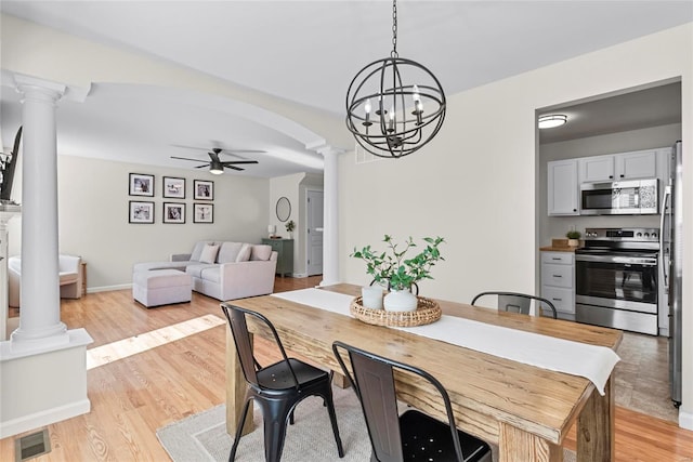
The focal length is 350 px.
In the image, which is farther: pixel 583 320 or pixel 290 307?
pixel 583 320

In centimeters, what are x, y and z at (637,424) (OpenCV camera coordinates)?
(174, 116, 212)

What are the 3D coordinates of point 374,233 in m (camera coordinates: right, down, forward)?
(0.31, 0.02, 3.94)

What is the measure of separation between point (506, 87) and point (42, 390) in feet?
12.8

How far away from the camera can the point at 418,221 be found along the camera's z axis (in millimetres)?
3559

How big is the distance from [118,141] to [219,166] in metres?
1.36

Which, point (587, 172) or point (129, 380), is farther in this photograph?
point (587, 172)

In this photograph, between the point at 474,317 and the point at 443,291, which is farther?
the point at 443,291

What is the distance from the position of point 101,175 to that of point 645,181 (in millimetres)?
7935

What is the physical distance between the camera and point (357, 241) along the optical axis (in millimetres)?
4113

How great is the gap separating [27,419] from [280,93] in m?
2.94

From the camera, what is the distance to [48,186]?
2182 millimetres

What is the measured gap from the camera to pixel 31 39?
2.10 m

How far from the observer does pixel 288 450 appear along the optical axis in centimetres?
188

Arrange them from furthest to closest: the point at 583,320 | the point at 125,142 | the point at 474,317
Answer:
1. the point at 125,142
2. the point at 583,320
3. the point at 474,317

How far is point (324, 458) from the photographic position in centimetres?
182

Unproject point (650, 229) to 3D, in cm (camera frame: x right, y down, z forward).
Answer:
(345, -1, 402)

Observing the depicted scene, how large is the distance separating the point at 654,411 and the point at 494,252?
56.0 inches

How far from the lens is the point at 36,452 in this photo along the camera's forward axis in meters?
1.86

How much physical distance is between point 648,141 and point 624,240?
1174mm

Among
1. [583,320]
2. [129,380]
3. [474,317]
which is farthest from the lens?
[583,320]

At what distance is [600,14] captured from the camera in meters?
2.07

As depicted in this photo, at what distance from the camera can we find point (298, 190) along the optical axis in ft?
26.0
